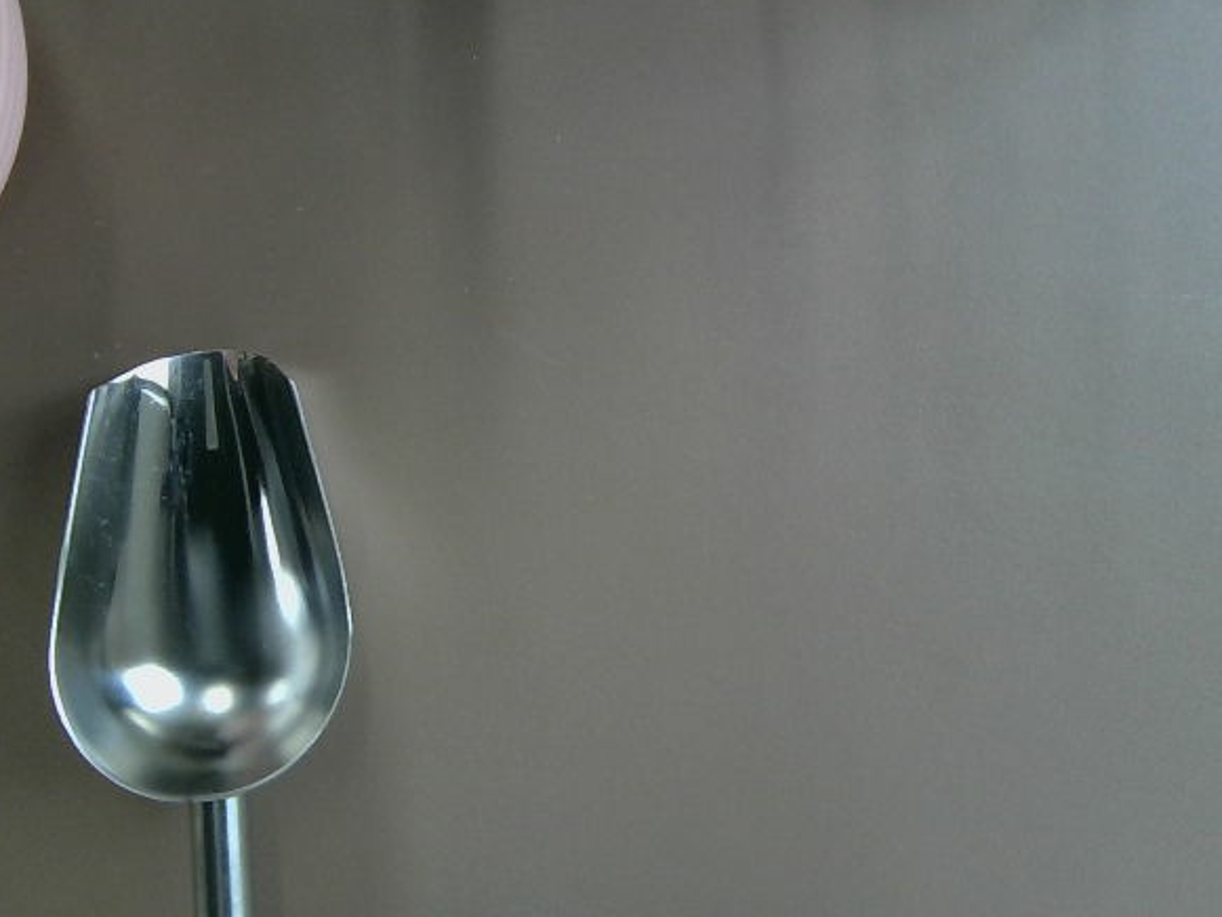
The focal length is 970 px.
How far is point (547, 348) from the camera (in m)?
0.367
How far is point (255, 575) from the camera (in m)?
0.341
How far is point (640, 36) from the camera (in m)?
0.364
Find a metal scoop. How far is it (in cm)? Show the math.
Pixel: (200, 638)
Edge pixels: (180, 800), (236, 353)
Apparent span = √((236 − 180)² + (800 − 353)²) = 450 px
Physical span ≈ 15.3 cm
Distance = focal length × physical span / apparent span = 970 × 15.3 / 450 = 33.0 cm
